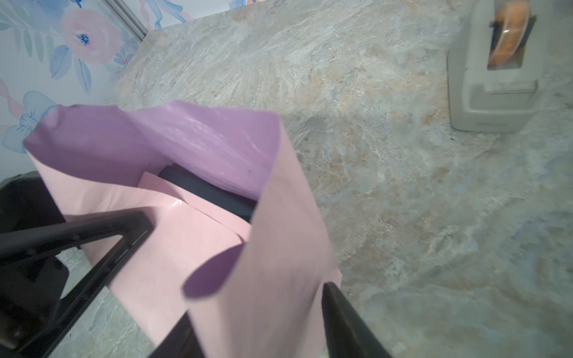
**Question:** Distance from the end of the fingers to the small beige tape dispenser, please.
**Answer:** 27.0 cm

